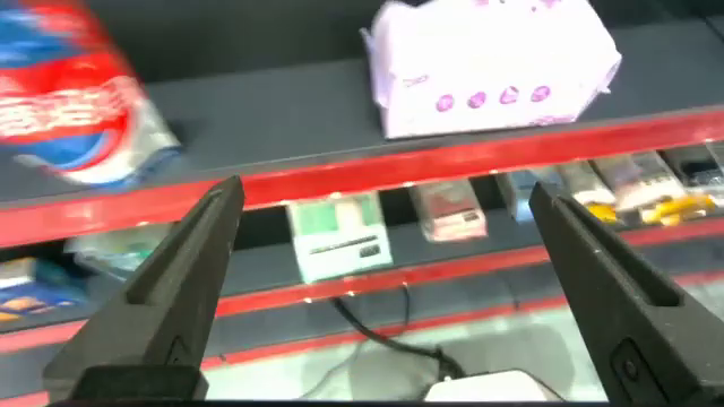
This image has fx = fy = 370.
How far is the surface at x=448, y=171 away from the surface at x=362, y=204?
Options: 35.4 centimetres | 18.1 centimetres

35.4 centimetres

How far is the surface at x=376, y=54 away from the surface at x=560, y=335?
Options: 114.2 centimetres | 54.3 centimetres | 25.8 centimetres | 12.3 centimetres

114.2 centimetres

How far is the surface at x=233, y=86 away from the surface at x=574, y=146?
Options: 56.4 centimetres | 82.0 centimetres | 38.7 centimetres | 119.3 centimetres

38.7 centimetres

